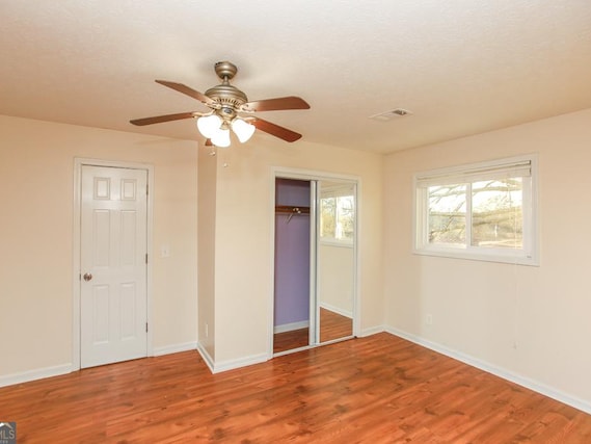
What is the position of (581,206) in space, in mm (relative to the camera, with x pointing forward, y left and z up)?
(2724, -2352, 129)

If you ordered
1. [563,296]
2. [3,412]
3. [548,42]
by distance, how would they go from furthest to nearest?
[563,296]
[3,412]
[548,42]

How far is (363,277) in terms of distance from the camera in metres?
4.25

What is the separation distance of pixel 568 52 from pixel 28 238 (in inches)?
167

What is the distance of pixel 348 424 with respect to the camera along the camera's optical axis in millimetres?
2414

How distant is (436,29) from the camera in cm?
156

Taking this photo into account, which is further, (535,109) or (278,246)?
(278,246)

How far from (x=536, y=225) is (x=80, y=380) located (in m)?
4.46

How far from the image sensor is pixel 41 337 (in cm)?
291

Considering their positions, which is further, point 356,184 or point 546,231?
point 356,184

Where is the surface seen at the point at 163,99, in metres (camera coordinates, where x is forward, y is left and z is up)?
(2.37, 1.01, 0.93)

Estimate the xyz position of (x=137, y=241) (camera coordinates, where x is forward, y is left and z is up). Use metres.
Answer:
(3.37, 1.72, -0.21)

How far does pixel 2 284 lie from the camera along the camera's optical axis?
2749 mm

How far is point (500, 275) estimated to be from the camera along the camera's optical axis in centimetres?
325

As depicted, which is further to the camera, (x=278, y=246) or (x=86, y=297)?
(x=278, y=246)

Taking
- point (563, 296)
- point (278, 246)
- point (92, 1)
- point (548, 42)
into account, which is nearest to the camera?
point (92, 1)

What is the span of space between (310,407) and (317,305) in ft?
4.50

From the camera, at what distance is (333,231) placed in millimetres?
4075

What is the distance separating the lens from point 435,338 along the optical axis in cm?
386

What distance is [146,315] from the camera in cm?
343

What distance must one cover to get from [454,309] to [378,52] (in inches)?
118

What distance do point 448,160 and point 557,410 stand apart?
2489 millimetres

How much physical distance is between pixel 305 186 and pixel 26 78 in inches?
115
